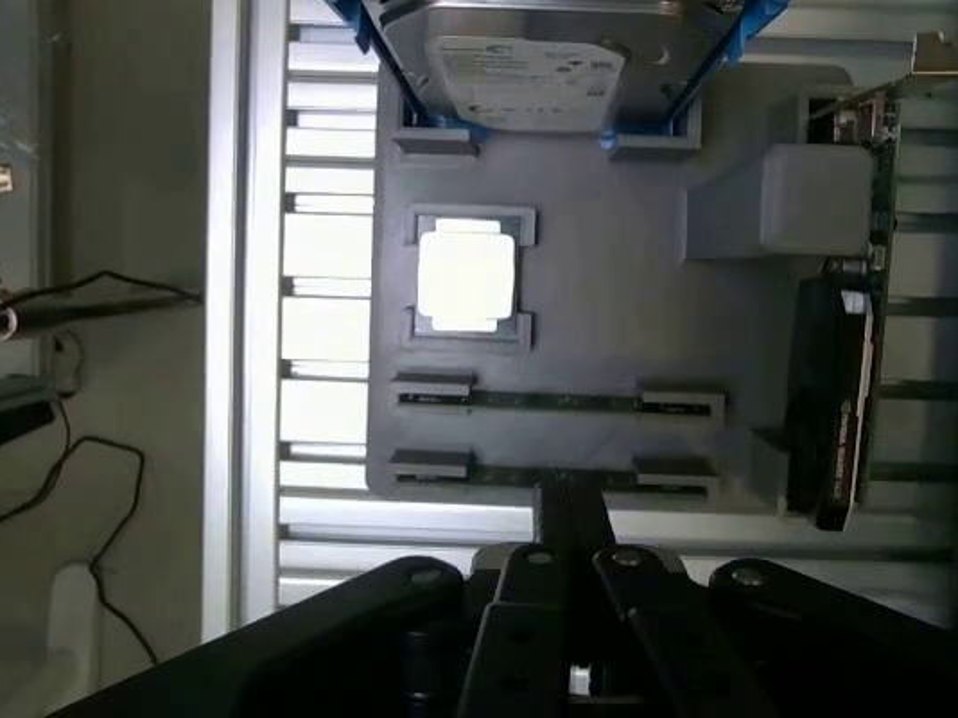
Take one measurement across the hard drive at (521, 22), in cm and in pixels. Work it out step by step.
Real span: about 11.2 cm
Edges: (340, 14), (756, 33)
Apparent span = sqrt((756 - 340)^2 + (33 - 14)^2) = 416 px
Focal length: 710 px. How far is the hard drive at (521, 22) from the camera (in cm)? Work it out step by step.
Depth = focal length * real span / apparent span = 710 * 11.2 / 416 = 19.1 cm
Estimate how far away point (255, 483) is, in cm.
34.1
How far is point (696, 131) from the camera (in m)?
0.281
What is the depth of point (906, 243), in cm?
32.7
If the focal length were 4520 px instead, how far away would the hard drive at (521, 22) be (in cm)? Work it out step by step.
Depth = focal length * real span / apparent span = 4520 * 11.2 / 416 = 121.7 cm
